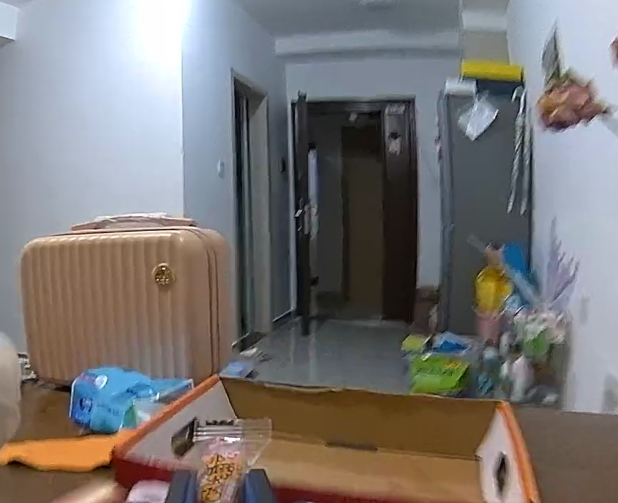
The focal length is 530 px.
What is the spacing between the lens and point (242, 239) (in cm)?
397.6

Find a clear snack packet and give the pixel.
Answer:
(221, 472)

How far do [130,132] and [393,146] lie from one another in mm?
2581

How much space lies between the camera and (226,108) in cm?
362.3

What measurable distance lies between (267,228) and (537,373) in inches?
107.09

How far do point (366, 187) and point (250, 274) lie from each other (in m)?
1.480

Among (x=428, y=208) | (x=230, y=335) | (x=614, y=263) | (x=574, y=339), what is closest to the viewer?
(x=230, y=335)

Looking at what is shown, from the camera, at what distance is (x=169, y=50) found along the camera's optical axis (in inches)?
115.09

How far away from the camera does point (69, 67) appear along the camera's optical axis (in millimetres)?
3064

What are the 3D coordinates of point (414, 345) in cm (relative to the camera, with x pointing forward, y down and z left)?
(337.2, 59.0, -69.3)

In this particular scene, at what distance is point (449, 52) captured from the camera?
4493 millimetres

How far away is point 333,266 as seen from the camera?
5.007 metres

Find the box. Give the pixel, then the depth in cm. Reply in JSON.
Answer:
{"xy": [359, 450], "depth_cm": 54.4}

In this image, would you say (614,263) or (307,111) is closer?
(614,263)

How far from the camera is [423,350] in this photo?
3139mm

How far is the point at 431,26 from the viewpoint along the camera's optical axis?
422.9 centimetres

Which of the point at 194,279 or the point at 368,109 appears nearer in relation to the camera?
the point at 194,279

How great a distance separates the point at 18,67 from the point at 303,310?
318.8 centimetres

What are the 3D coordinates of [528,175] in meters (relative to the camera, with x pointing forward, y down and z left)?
(2.941, -0.492, -1.310)
